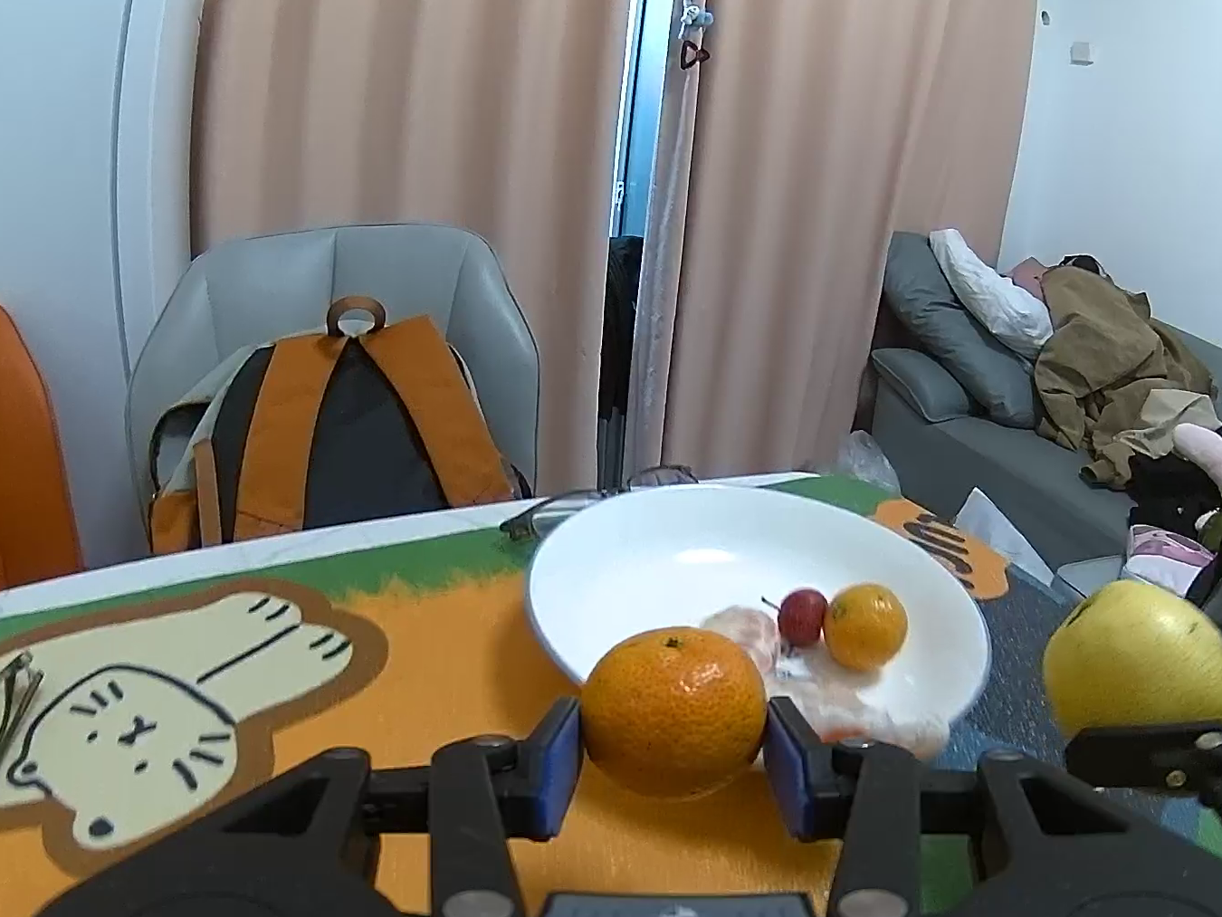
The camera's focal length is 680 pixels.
To get to the white bowl seen at (x=684, y=537), which way along the depth axis does the mandarin seen at (x=675, y=713) move, closer to the camera or farther from it?
Answer: farther
Robot gripper fingers open to 6.8 centimetres: is the mandarin seen at (x=675, y=713) narrow enough to fit between them? Write 1 for yes and 0 for no.
Answer: 1
To place the white bowl seen at (x=684, y=537) at the mandarin seen at (x=675, y=713), would a person move it down or up in the picture?
Answer: down
